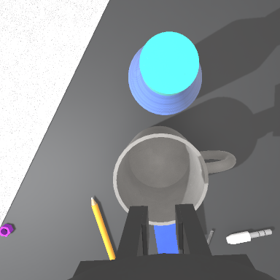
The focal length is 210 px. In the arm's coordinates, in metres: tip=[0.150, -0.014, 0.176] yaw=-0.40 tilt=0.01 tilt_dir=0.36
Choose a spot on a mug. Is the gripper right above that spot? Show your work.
Mug: pixel (165, 173)
Spot straight below the gripper: (159, 165)
Gap right in the image ≈ 0.007 m
Gap up in the image ≈ -0.010 m
Image right, in the arm's axes = (cos(yaw), sin(yaw)) = (cos(-0.40), sin(-0.40)) = (0.921, -0.389)
Image up, in the arm's axes = (-sin(yaw), cos(yaw)) = (0.389, 0.921)
Move = gap right × image right + gap up × image up = 0.007 × (0.921, -0.389) + (-0.010) × (0.389, 0.921) = (0.003, -0.012) m
New position = tip + move = (0.150, -0.014) + (0.003, -0.012) = (0.153, -0.026) m
Length of the move = √(0.003² + (-0.012)²) = 0.012 m
Lined up (within 0.02 m)? 0.012 < 0.02, so yes
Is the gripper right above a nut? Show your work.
Nut: pixel (3, 232)
Spot straight below the gripper: (159, 165)
Gap right in the image ≈ -0.204 m
Gap up in the image ≈ -0.080 m
Image right, in the arm's axes = (cos(yaw), sin(yaw)) = (cos(-0.40), sin(-0.40)) = (0.921, -0.389)
Image up, in the arm's axes = (-sin(yaw), cos(yaw)) = (0.389, 0.921)
Move = gap right × image right + gap up × image up = -0.204 × (0.921, -0.389) + (-0.080) × (0.389, 0.921) = (-0.219, 0.006) m
New position = tip + move = (0.150, -0.014) + (-0.219, 0.006) = (-0.069, -0.008) m
Length of the move = √((-0.219)² + 0.006²) = 0.219 m
Lined up (within 0.02 m)? 0.219 ≥ 0.02, so no
